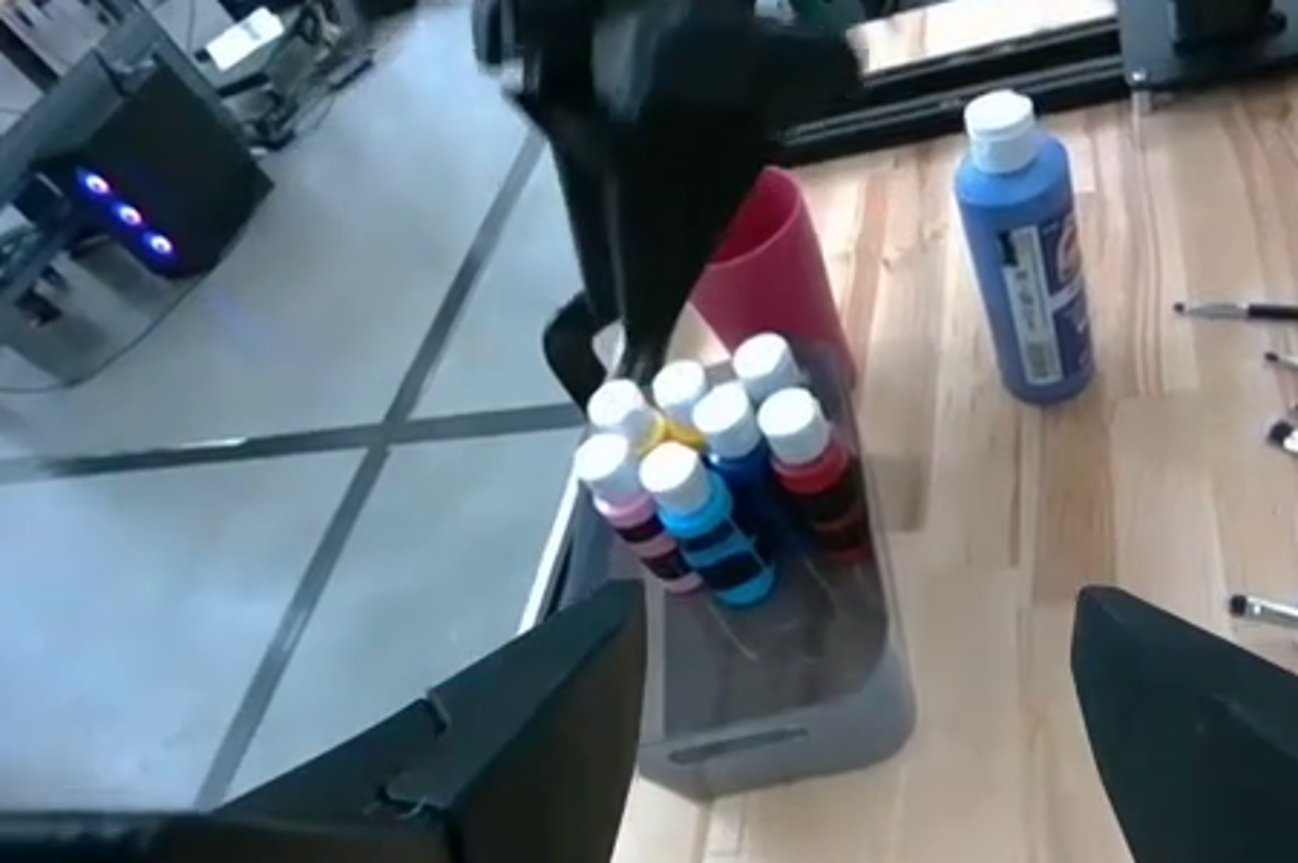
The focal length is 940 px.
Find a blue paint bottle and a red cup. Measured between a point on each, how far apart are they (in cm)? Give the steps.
Blue paint bottle: pixel (723, 536), depth ≈ 43.8 cm
Red cup: pixel (761, 291), depth ≈ 45.4 cm
Difference across the image ≈ 11.9 cm
Depth difference = 45.4 - 43.8 = 1.6 cm
Distance = √(difference across the image² + depth difference²) = √(11.9² + 1.6²) = 12.0 cm
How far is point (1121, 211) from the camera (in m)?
0.558
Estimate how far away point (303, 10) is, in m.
3.924
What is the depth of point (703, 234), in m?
0.268
